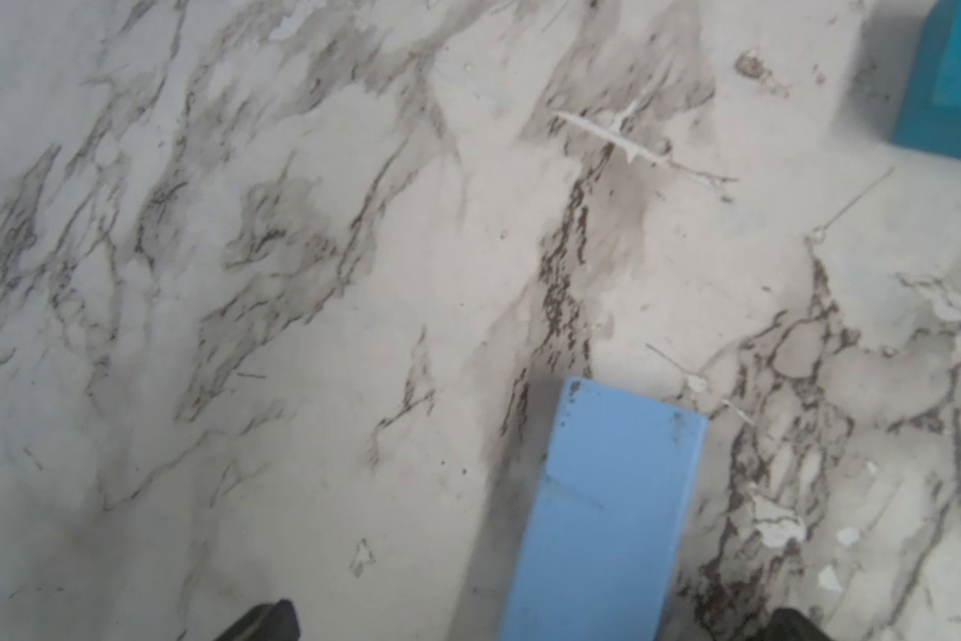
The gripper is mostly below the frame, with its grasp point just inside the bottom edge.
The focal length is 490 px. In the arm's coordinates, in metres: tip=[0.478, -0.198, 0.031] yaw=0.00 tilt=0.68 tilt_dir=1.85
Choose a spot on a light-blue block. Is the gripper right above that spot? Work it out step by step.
Light-blue block: at (603, 538)
Going straight down, the gripper lands at: (520, 623)
Gap right in the picture ≈ 0.016 m
Gap up in the picture ≈ 0.015 m
Picture right, in the arm's axes = (cos(yaw), sin(yaw)) = (cos(0.00), sin(0.00)) = (1.000, 0.000)
Picture up, in the arm's axes = (-sin(yaw), cos(yaw)) = (0.000, 1.000)
Move = gap right × picture right + gap up × picture up = 0.016 × (1.000, 0.000) + 0.015 × (0.000, 1.000) = (0.016, 0.015) m
New position = tip + move = (0.478, -0.198) + (0.016, 0.015) = (0.494, -0.183) m
Distance to move = √(0.016² + 0.015²) = 0.022 m
Lined up (within 0.02 m)? 0.022 ≥ 0.02, so no
